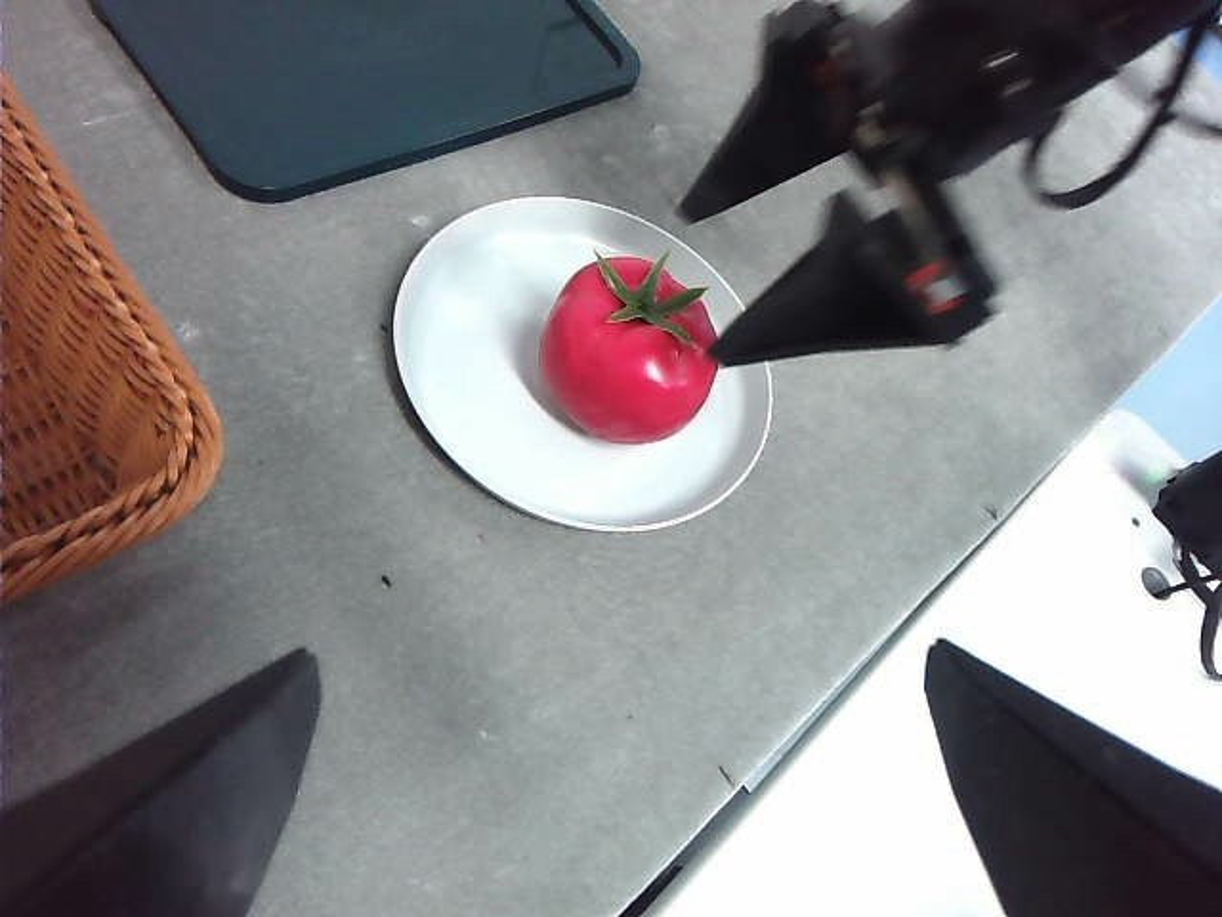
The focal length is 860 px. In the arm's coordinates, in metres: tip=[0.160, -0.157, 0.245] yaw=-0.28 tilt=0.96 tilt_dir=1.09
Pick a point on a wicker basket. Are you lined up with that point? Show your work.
Wicker basket: at (86, 421)
Spot straight below the gripper: (446, 884)
Gap right in the picture ≈ -0.152 m
Gap up in the picture ≈ 0.144 m
Picture right, in the arm's axes = (cos(yaw), sin(yaw)) = (cos(-0.28), sin(-0.28)) = (0.961, -0.276)
Picture up, in the arm's axes = (-sin(yaw), cos(yaw)) = (0.276, 0.961)
Move = gap right × picture right + gap up × picture up = -0.152 × (0.961, -0.276) + 0.144 × (0.276, 0.961) = (-0.106, 0.180) m
Goal = tip + move = (0.160, -0.157) + (-0.106, 0.180) = (0.054, 0.023) m
Length of the move = √((-0.106)² + 0.180²) = 0.209 m
Lined up (within 0.02 m)? 0.209 ≥ 0.02, so no
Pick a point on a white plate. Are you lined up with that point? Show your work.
White plate: at (478, 323)
Spot straight below the gripper: (446, 884)
Gap right in the picture ≈ -0.014 m (measured in the arm's xy plane; from this camera angle, the point appears right of the landing spot)
Gap up in the picture ≈ 0.238 m
Picture right, in the arm's axes = (cos(yaw), sin(yaw)) = (cos(-0.28), sin(-0.28)) = (0.961, -0.276)
Picture up, in the arm's axes = (-sin(yaw), cos(yaw)) = (0.276, 0.961)
Move = gap right × picture right + gap up × picture up = -0.014 × (0.961, -0.276) + 0.238 × (0.276, 0.961) = (0.052, 0.233) m
Goal = tip + move = (0.160, -0.157) + (0.052, 0.233) = (0.212, 0.076) m
Length of the move = √(0.052² + 0.233²) = 0.239 m
Lined up (within 0.02 m)? 0.239 ≥ 0.02, so no
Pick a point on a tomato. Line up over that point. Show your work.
Tomato: at (631, 356)
Spot straight below the gripper: (446, 884)
Gap right in the picture ≈ 0.047 m
Gap up in the picture ≈ 0.197 m
Picture right, in the arm's axes = (cos(yaw), sin(yaw)) = (cos(-0.28), sin(-0.28)) = (0.961, -0.276)
Picture up, in the arm's axes = (-sin(yaw), cos(yaw)) = (0.276, 0.961)
Move = gap right × picture right + gap up × picture up = 0.047 × (0.961, -0.276) + 0.197 × (0.276, 0.961) = (0.100, 0.176) m
Goal = tip + move = (0.160, -0.157) + (0.100, 0.176) = (0.260, 0.019) m
Length of the move = √(0.100² + 0.176²) = 0.202 m
Lined up already (within 0.02 m)? 0.202 ≥ 0.02, so no
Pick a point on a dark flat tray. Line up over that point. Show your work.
Dark flat tray: at (361, 75)
Spot straight below the gripper: (446, 884)
Gap right in the picture ≈ -0.091 m
Gap up in the picture ≈ 0.380 m
Picture right, in the arm's axes = (cos(yaw), sin(yaw)) = (cos(-0.28), sin(-0.28)) = (0.961, -0.276)
Picture up, in the arm's axes = (-sin(yaw), cos(yaw)) = (0.276, 0.961)
Move = gap right × picture right + gap up × picture up = -0.091 × (0.961, -0.276) + 0.380 × (0.276, 0.961) = (0.017, 0.390) m
Goal = tip + move = (0.160, -0.157) + (0.017, 0.390) = (0.177, 0.233) m
Length of the move = √(0.017² + 0.390²) = 0.390 m
Lined up already (within 0.02 m)? 0.390 ≥ 0.02, so no
